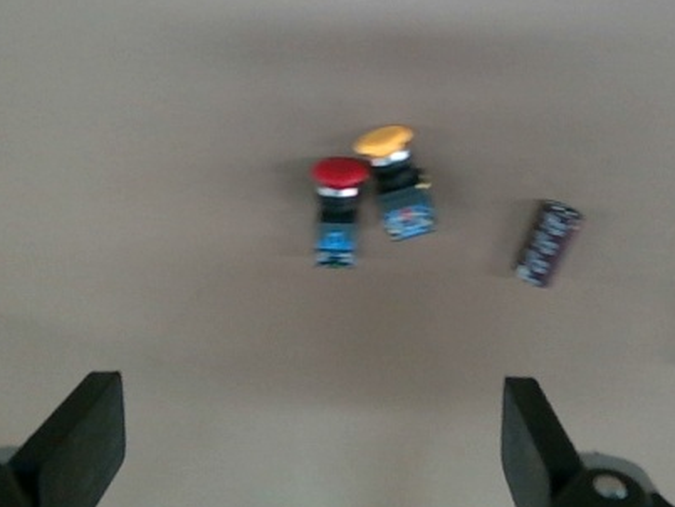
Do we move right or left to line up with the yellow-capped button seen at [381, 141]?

Right

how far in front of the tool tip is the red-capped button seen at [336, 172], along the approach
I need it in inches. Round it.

~12 in

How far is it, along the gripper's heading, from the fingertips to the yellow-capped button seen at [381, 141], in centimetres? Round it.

~30 cm

